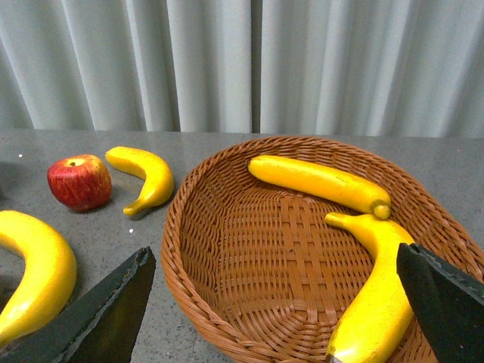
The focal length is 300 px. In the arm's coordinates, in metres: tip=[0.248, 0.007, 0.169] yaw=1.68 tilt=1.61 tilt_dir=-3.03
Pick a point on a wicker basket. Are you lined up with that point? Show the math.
Wicker basket: pixel (265, 279)
Where the gripper would land if lowered straight down: below the picture
Error right in the picture ≈ 0.008 m
Error up in the picture ≈ 0.130 m
Picture right, in the arm's axes = (cos(yaw), sin(yaw)) = (cos(1.68), sin(1.68)) = (-0.109, 0.994)
Picture up, in the arm's axes = (-sin(yaw), cos(yaw)) = (-0.994, -0.109)
Move = error right × picture right + error up × picture up = 0.008 × (-0.109, 0.994) + 0.130 × (-0.994, -0.109) = (-0.130, -0.006) m
Target = tip + move = (0.248, 0.007) + (-0.130, -0.006) = (0.118, 0.001) m
Length of the move = √((-0.130)² + (-0.006)²) = 0.130 m
Lined up (within 0.02 m)? 0.130 ≥ 0.02, so no
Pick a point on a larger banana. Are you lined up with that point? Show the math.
Larger banana: pixel (333, 184)
Where the gripper would land if lowered straight down: below the picture
Error right in the picture ≈ 0.097 m
Error up in the picture ≈ 0.243 m
Picture right, in the arm's axes = (cos(yaw), sin(yaw)) = (cos(1.68), sin(1.68)) = (-0.109, 0.994)
Picture up, in the arm's axes = (-sin(yaw), cos(yaw)) = (-0.994, -0.109)
Move = error right × picture right + error up × picture up = 0.097 × (-0.109, 0.994) + 0.243 × (-0.994, -0.109) = (-0.252, 0.070) m
Target = tip + move = (0.248, 0.007) + (-0.252, 0.070) = (-0.004, 0.077) m
Length of the move = √((-0.252)² + 0.070²) = 0.262 m
Lined up (within 0.02 m)? 0.262 ≥ 0.02, so no
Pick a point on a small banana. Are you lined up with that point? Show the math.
Small banana: pixel (42, 293)
Where the gripper would land if lowered straight down: below the picture
Error right in the picture ≈ -0.171 m
Error up in the picture ≈ 0.092 m
Picture right, in the arm's axes = (cos(yaw), sin(yaw)) = (cos(1.68), sin(1.68)) = (-0.109, 0.994)
Picture up, in the arm's axes = (-sin(yaw), cos(yaw)) = (-0.994, -0.109)
Move = error right × picture right + error up × picture up = -0.171 × (-0.109, 0.994) + 0.092 × (-0.994, -0.109) = (-0.073, -0.180) m
Target = tip + move = (0.248, 0.007) + (-0.073, -0.180) = (0.175, -0.173) m
Length of the move = √((-0.073)² + (-0.180)²) = 0.194 m
Lined up (within 0.02 m)? 0.194 ≥ 0.02, so no
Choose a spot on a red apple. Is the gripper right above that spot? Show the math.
Red apple: pixel (79, 179)
Where the gripper would land if lowered straight down: below the picture
Error right in the picture ≈ -0.209 m
Error up in the picture ≈ 0.244 m
Picture right, in the arm's axes = (cos(yaw), sin(yaw)) = (cos(1.68), sin(1.68)) = (-0.109, 0.994)
Picture up, in the arm's axes = (-sin(yaw), cos(yaw)) = (-0.994, -0.109)
Move = error right × picture right + error up × picture up = -0.209 × (-0.109, 0.994) + 0.244 × (-0.994, -0.109) = (-0.220, -0.234) m
Target = tip + move = (0.248, 0.007) + (-0.220, -0.234) = (0.028, -0.227) m
Length of the move = √((-0.220)² + (-0.234)²) = 0.321 m
Lined up (within 0.02 m)? 0.321 ≥ 0.02, so no
